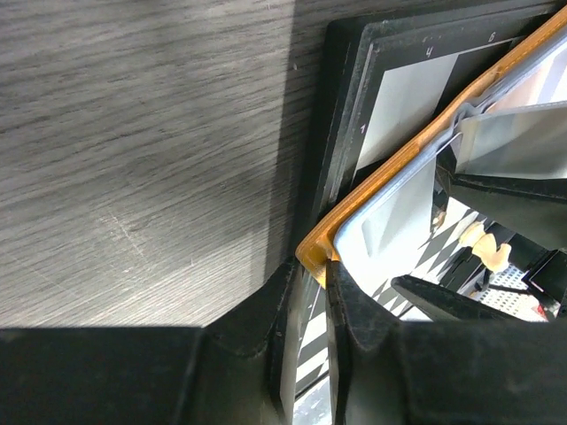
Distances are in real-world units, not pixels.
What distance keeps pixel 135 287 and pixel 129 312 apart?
0.046ft

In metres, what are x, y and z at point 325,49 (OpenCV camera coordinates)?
(0.012, -0.047, 0.110)

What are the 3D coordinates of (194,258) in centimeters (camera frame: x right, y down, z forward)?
(-3.2, 1.7, 14.3)

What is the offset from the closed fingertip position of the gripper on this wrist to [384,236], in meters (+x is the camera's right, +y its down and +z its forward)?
(0.033, -0.008, 0.012)

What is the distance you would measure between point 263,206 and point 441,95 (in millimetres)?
76

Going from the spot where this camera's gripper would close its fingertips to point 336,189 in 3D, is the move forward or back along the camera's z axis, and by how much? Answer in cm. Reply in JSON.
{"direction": "back", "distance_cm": 2.1}

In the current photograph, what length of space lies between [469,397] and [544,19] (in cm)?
16.7

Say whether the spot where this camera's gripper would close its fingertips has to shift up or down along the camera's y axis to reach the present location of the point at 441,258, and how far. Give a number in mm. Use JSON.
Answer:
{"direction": "down", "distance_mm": 22}

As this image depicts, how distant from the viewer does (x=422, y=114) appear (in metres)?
0.131

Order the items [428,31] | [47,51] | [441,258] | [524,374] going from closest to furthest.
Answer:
1. [524,374]
2. [47,51]
3. [428,31]
4. [441,258]

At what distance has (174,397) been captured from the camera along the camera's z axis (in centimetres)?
3.2

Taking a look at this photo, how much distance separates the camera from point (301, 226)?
0.526ft

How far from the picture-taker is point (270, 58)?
0.340 feet

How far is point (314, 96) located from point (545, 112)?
3.42 inches

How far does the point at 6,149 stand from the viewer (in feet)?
0.266

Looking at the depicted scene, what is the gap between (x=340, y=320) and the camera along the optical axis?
8.1cm

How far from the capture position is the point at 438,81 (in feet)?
0.403

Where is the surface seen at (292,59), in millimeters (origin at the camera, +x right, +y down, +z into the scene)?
(3, -43, 109)

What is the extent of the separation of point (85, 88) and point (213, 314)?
123 mm

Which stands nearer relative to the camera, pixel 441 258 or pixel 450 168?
pixel 450 168

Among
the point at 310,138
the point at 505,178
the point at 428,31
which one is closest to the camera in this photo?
the point at 428,31

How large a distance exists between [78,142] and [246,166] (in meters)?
0.050

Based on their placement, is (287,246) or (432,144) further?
(287,246)

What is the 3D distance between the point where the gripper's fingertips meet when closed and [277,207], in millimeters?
25

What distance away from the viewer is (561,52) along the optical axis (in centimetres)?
14.4

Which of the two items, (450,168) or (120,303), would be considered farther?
(450,168)

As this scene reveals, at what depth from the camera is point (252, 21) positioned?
9.3cm
